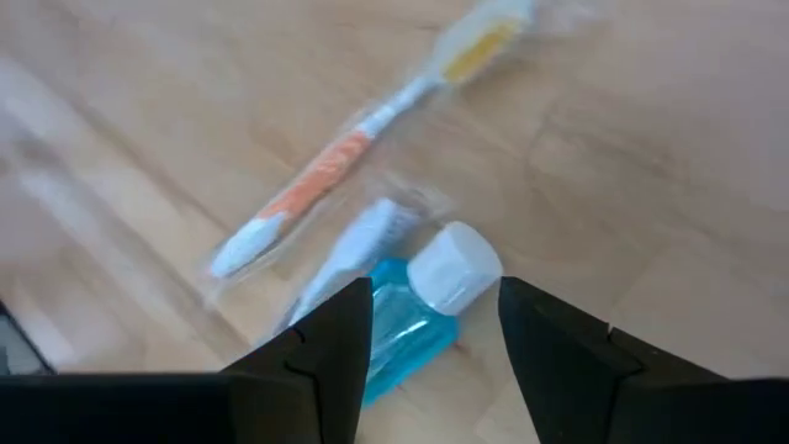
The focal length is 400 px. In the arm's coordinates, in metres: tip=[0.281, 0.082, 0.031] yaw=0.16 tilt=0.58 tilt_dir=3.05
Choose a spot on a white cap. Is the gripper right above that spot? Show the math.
White cap: pixel (456, 265)
Going straight down, the gripper lands at: (469, 269)
Gap right in the image ~ -0.004 m
Gap up in the image ~ 0.000 m
Image right, in the arm's axes = (cos(yaw), sin(yaw)) = (cos(0.16), sin(0.16)) = (0.987, 0.159)
Image up, in the arm's axes = (-sin(yaw), cos(yaw)) = (-0.159, 0.987)
Move = gap right * image right + gap up * image up = -0.004 * (0.987, 0.159) + 0.000 * (-0.159, 0.987) = (-0.004, -0.001) m
New position = tip + move = (0.281, 0.082) + (-0.004, -0.001) = (0.277, 0.081) m
Length of the move = sqrt((-0.004)**2 + (-0.001)**2) = 0.004 m
Lined up (within 0.02 m)? 0.004 < 0.02, so yes
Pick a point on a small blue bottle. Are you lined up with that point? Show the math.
Small blue bottle: pixel (428, 287)
Going straight down, the gripper lands at: (469, 269)
Gap right in the image ~ -0.014 m
Gap up in the image ~ -0.009 m
Image right, in the arm's axes = (cos(yaw), sin(yaw)) = (cos(0.16), sin(0.16)) = (0.987, 0.159)
Image up, in the arm's axes = (-sin(yaw), cos(yaw)) = (-0.159, 0.987)
Move = gap right * image right + gap up * image up = -0.014 * (0.987, 0.159) + (-0.009) * (-0.159, 0.987) = (-0.012, -0.011) m
New position = tip + move = (0.281, 0.082) + (-0.012, -0.011) = (0.269, 0.071) m
Length of the move = sqrt((-0.012)**2 + (-0.011)**2) = 0.016 m
Lined up (within 0.02 m)? 0.016 < 0.02, so yes
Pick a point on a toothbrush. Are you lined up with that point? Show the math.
Toothbrush: pixel (472, 42)
Going straight down, the gripper lands at: (469, 269)
Gap right in the image ~ -0.007 m
Gap up in the image ~ 0.070 m
Image right, in the arm's axes = (cos(yaw), sin(yaw)) = (cos(0.16), sin(0.16)) = (0.987, 0.159)
Image up, in the arm's axes = (-sin(yaw), cos(yaw)) = (-0.159, 0.987)
Move = gap right * image right + gap up * image up = -0.007 * (0.987, 0.159) + 0.070 * (-0.159, 0.987) = (-0.018, 0.068) m
New position = tip + move = (0.281, 0.082) + (-0.018, 0.068) = (0.263, 0.150) m
Length of the move = sqrt((-0.018)**2 + 0.068**2) = 0.070 m
Lined up (within 0.02 m)? 0.070 >= 0.02, so no
